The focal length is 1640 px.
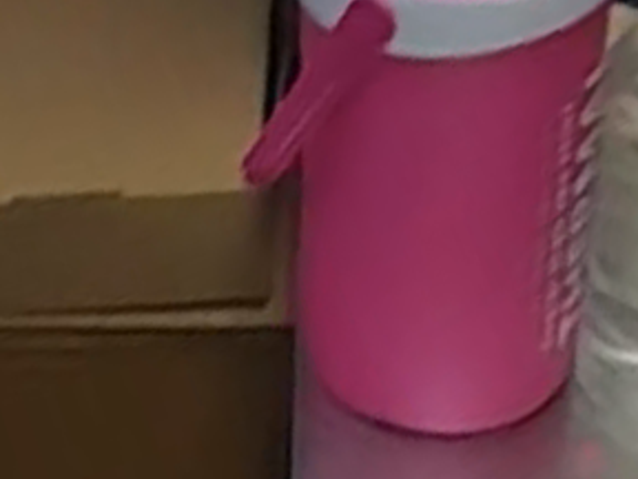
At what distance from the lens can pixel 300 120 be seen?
2.116ft

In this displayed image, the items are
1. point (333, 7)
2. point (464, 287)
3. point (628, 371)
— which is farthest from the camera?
point (628, 371)

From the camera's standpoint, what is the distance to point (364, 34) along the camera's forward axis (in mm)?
596

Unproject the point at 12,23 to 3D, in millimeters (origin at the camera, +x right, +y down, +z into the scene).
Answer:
(-226, -159, 1199)

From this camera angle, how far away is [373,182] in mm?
649

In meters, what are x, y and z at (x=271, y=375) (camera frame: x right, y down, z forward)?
(-0.027, 0.076, 0.921)

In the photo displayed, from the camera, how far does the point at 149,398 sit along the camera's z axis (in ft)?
3.077

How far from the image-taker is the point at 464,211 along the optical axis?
0.646 m

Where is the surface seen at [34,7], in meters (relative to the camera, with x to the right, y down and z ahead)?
(-0.205, -0.167, 1.175)

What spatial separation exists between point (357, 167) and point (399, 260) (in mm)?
48

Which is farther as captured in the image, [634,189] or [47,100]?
[47,100]

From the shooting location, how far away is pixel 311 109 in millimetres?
636

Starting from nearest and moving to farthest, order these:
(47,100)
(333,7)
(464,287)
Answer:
(333,7) < (464,287) < (47,100)

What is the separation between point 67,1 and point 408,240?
0.575 m

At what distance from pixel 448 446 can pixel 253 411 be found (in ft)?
0.807

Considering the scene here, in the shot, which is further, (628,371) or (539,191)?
(628,371)

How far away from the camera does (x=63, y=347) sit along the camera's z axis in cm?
91.3

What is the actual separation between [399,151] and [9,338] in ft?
1.172

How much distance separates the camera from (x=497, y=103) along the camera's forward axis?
610mm

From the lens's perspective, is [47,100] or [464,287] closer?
[464,287]

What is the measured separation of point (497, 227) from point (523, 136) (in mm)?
44

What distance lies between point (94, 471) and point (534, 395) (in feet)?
1.210

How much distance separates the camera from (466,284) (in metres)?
0.668
